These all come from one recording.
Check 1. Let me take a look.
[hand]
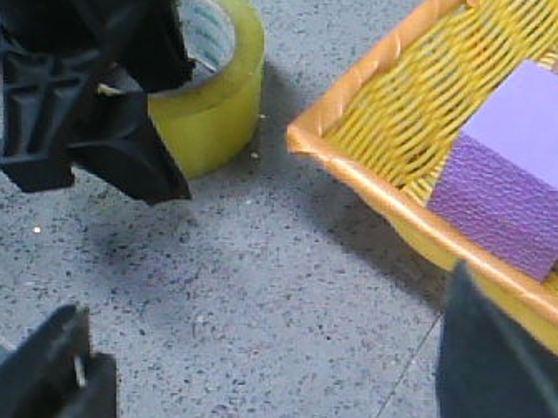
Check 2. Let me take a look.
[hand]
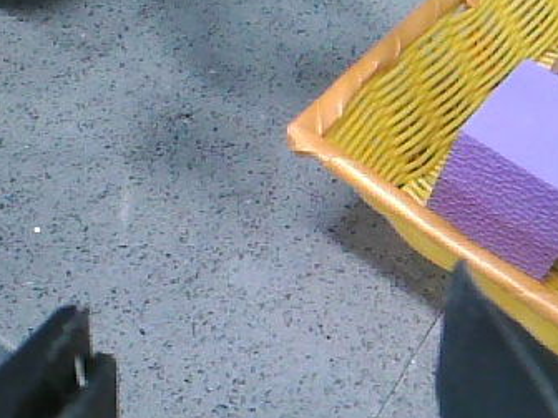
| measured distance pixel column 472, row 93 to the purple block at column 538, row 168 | 10 cm |
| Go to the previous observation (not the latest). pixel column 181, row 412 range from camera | 34 cm |
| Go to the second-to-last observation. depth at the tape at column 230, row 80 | 38 cm |
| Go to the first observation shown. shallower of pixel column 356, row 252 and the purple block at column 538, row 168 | the purple block at column 538, row 168 |
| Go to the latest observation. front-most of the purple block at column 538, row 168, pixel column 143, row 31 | the purple block at column 538, row 168 |
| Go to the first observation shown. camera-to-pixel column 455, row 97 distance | 41 cm |
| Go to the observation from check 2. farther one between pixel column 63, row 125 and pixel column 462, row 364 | pixel column 63, row 125 |
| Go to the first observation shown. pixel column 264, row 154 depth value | 42 cm |
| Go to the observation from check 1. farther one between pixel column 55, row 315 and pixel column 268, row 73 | pixel column 268, row 73 |
